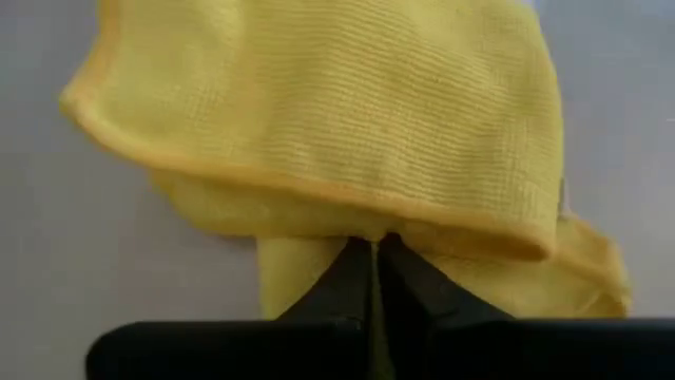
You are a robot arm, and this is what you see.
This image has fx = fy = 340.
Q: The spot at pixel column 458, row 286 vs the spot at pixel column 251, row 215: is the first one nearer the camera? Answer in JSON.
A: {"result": true}
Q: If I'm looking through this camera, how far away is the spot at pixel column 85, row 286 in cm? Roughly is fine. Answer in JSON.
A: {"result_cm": 11}
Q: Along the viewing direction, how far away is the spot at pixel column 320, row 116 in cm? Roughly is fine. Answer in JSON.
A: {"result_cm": 9}
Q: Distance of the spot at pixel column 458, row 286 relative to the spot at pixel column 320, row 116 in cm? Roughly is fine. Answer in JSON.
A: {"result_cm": 5}
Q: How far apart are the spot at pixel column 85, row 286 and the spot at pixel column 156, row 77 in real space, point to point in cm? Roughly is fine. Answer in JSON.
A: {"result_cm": 7}
